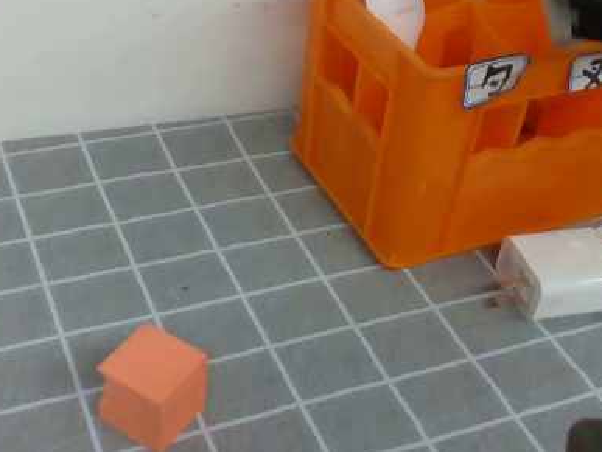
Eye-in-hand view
Q: distance from the spot at pixel 310,345 to the spot at pixel 593,261, in meters? Digits only.
A: 0.163
Q: What depth would a depth sensor at the camera report for the spot at pixel 310,345, in meters? Digits only.
A: 0.483
Q: Please report the distance between the lens and the spot at pixel 195,19. (in meters) Digits only.
A: 0.591
Q: Let me check the distance from the spot at pixel 126,361 to the spot at pixel 231,437. (in meters) Digits only.
A: 0.062
Q: Looking at this photo, what's the depth of the spot at pixel 231,437, in meters? Digits only.
A: 0.433
Q: In the actual world, the spot at pixel 195,19 is how far from the spot at pixel 125,420, in meters? Digits only.
A: 0.276
Q: Say how much deeper the spot at pixel 593,261 sits than the spot at pixel 125,420. (in meters) Digits only.
A: 0.097
Q: the depth at the spot at pixel 77,221, in meters? Digits only.
A: 0.539
